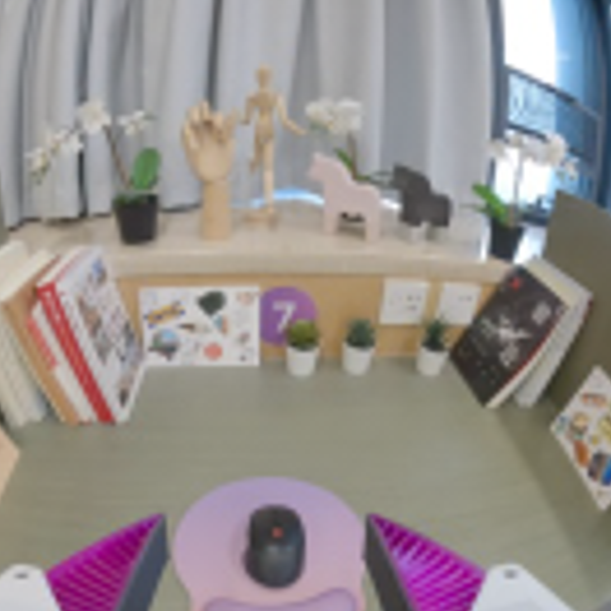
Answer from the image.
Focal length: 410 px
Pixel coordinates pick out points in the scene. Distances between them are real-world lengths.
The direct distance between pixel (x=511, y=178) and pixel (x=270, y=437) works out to 122.9 cm.
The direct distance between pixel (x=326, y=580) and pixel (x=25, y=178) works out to 110.2 cm.
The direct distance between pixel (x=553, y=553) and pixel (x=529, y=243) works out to 89.8 cm.
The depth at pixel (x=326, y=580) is 37.2 cm.
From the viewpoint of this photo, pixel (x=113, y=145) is 59.8 cm away.
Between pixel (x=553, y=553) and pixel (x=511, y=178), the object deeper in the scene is pixel (x=511, y=178).
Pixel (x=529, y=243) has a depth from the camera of 105.9 cm.
